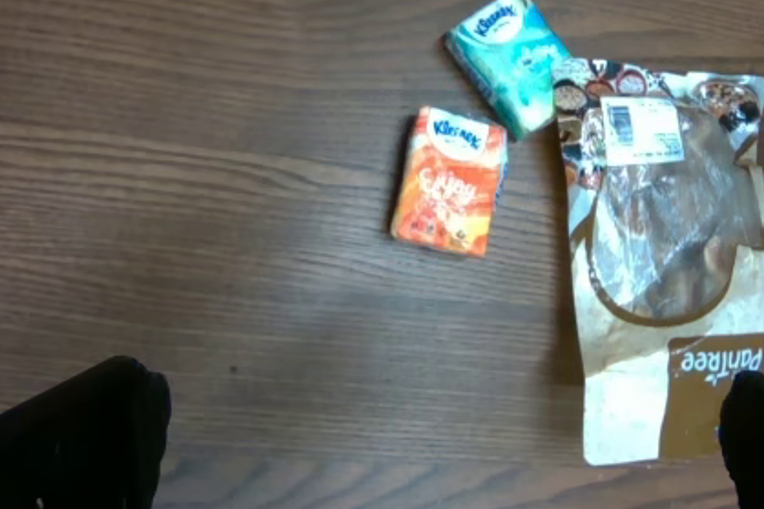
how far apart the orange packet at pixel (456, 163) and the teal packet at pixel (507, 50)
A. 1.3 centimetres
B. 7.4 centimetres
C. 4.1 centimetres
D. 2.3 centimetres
B. 7.4 centimetres
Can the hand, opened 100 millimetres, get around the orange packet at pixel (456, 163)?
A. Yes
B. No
A. Yes
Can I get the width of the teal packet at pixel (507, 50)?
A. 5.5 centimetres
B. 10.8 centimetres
A. 5.5 centimetres
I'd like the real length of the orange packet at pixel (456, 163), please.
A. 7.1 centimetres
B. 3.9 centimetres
A. 7.1 centimetres
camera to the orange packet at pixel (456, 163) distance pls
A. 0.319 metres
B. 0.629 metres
A. 0.319 metres
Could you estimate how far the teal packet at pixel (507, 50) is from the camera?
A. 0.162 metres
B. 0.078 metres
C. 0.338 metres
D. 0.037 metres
C. 0.338 metres
